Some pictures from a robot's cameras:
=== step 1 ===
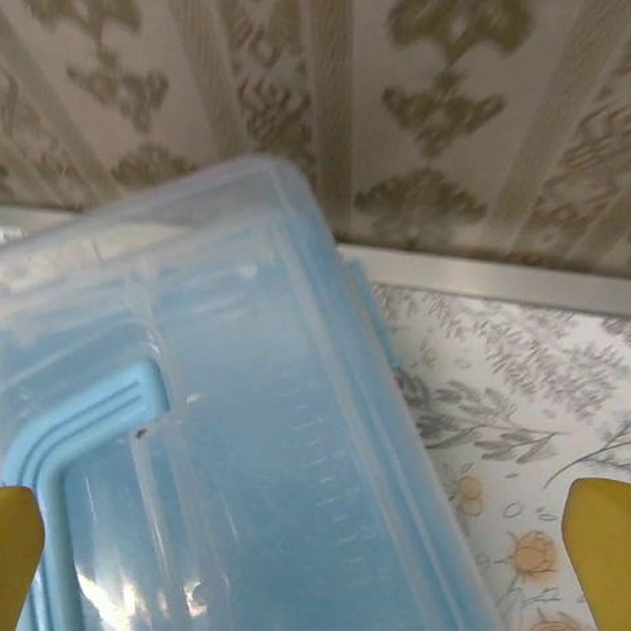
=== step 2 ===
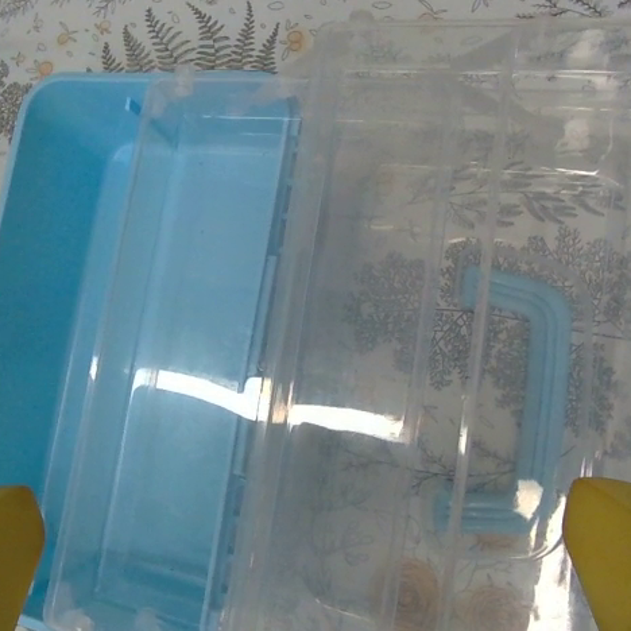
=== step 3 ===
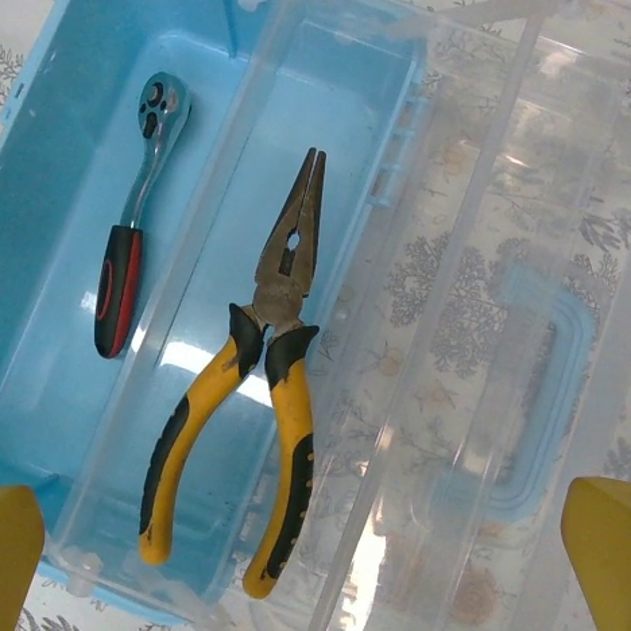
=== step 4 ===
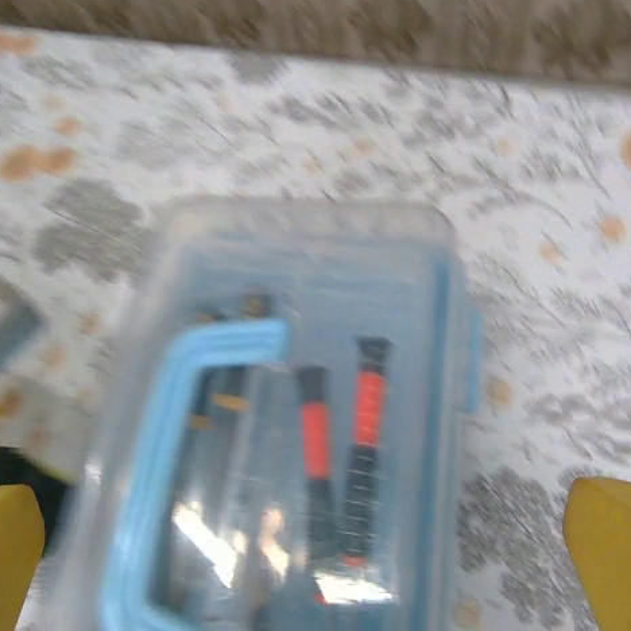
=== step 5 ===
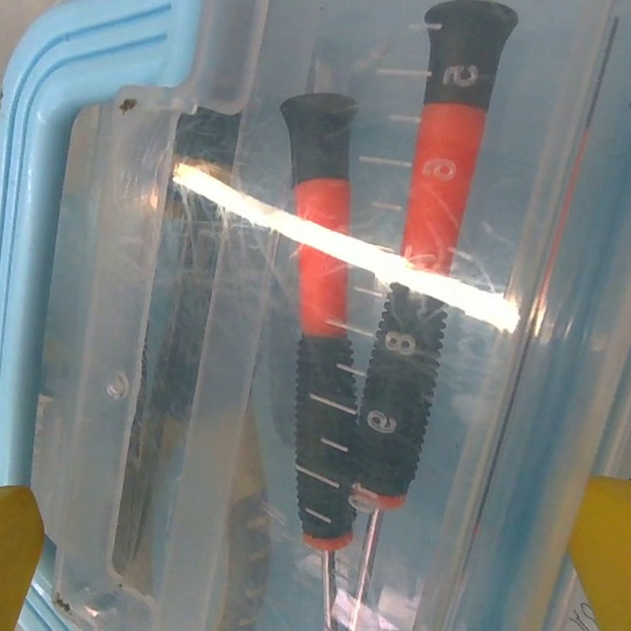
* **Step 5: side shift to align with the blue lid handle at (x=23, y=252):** 5 cm left
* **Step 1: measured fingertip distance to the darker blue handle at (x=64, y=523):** 9 cm
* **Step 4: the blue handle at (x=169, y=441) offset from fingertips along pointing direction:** 10 cm
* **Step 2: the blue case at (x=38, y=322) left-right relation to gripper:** left
